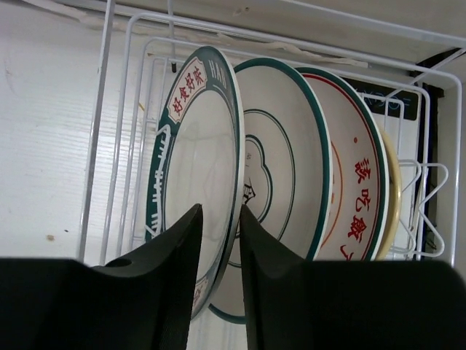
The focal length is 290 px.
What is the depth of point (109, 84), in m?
0.285
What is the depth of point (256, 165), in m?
0.200
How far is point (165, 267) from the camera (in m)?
0.073
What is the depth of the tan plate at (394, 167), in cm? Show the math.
Physical size: about 6.9 cm
Edge pixels: (387, 252), (391, 141)
Apparent size = sqrt((391 - 387)^2 + (252 - 141)^2) = 111 px
Distance = focal length * physical size / apparent size = 290 * 6.9 / 111 = 18.0 cm
